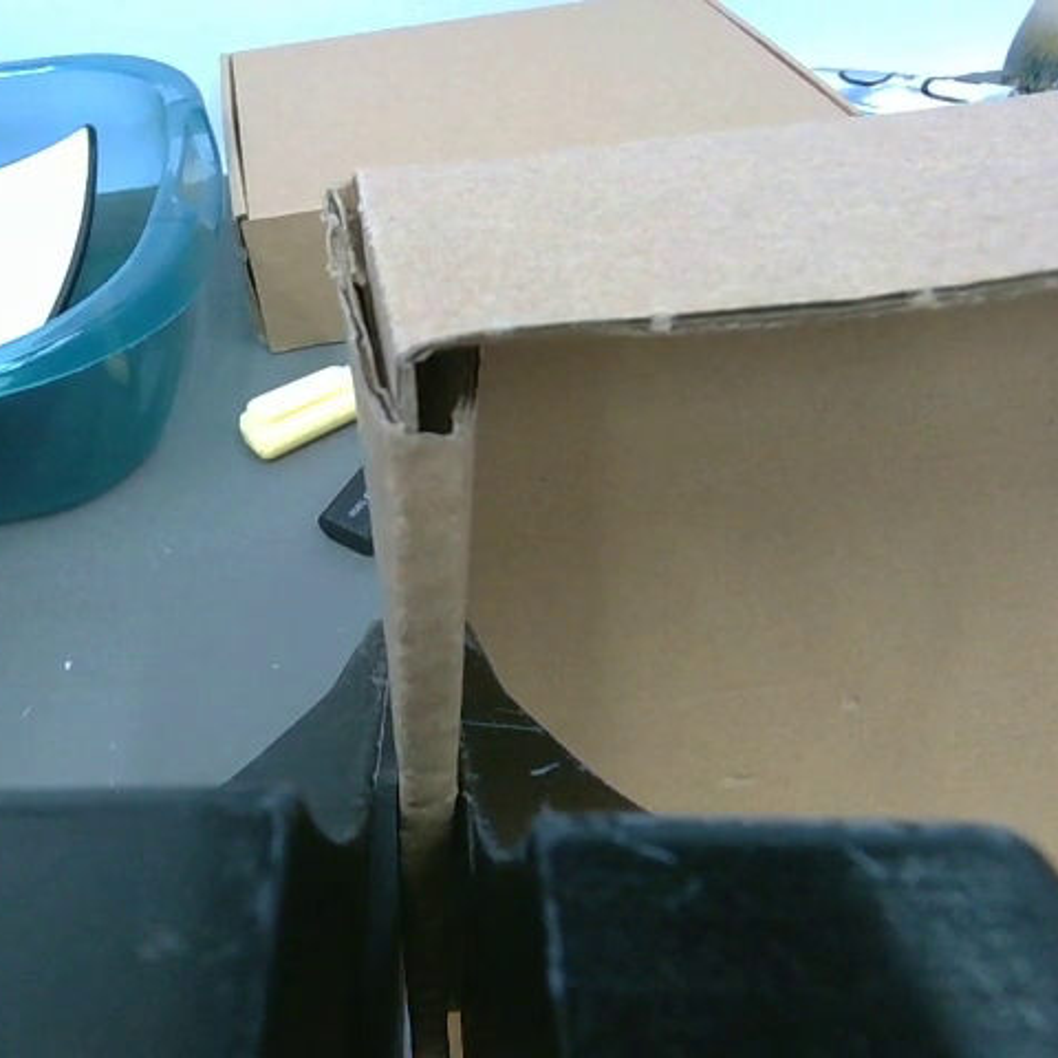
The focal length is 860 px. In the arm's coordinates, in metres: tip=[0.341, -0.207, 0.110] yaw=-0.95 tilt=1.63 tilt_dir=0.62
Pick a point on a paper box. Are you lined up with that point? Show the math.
Paper box: at (576, 76)
Where the gripper would land if lowered vertically: (424, 641)
Offset right in the picture ≈ 0.066 m
Offset up in the picture ≈ 0.339 m
Picture right, in the arm's axes = (cos(yaw), sin(yaw)) = (cos(-0.95), sin(-0.95)) = (0.582, -0.813)
Picture up, in the arm's axes = (-sin(yaw), cos(yaw)) = (0.813, 0.582)
Move = offset right · picture right + offset up · picture up = 0.066 · (0.582, -0.813) + 0.339 · (0.813, 0.582) = (0.314, 0.144) m
Goal = tip + move = (0.341, -0.207) + (0.314, 0.144) = (0.655, -0.063) m
Distance to move = √(0.314² + 0.144²) = 0.345 m
Lined up (within 0.02 m)? 0.345 ≥ 0.02, so no
